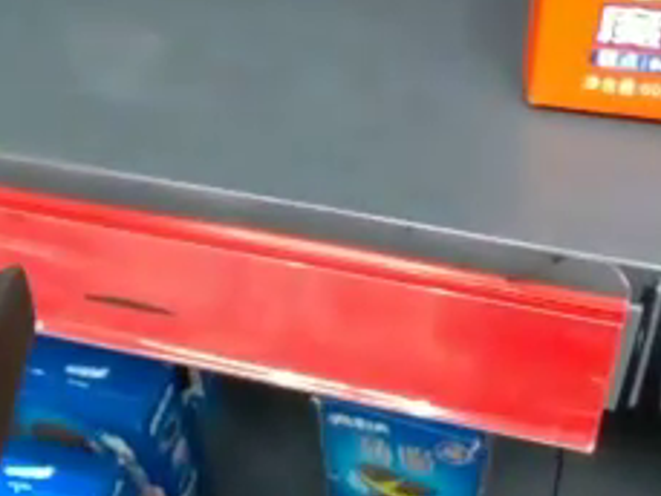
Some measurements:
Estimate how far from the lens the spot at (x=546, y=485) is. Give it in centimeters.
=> It's 64.9 centimeters away.
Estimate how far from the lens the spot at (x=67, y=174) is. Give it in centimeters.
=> It's 26.0 centimeters away.
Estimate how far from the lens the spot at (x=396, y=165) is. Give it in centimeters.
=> It's 25.4 centimeters away.
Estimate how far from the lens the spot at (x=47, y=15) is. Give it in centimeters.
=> It's 31.5 centimeters away.
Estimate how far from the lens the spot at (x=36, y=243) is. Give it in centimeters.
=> It's 25.9 centimeters away.
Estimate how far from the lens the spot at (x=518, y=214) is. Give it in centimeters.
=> It's 23.8 centimeters away.
